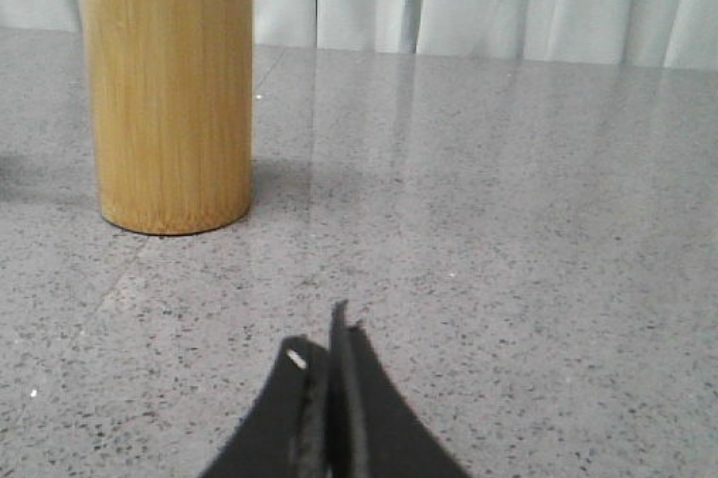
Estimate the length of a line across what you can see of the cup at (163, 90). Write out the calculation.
Real span ≈ 7.6 cm
Edges: (91, 90), (251, 90)
Span in the image = 251 − 91 = 160 px
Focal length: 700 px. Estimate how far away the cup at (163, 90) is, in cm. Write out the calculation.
Depth = focal length × real span ÷ span in the image = 700 × 7.6 ÷ 160 = 33.2 cm
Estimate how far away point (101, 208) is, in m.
0.365
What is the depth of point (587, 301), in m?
0.307
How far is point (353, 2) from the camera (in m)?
0.741
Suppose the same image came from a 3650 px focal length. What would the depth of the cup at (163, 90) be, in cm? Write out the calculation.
Depth = focal length × real span ÷ span in the image = 3650 × 7.6 ÷ 160 = 173.4 cm
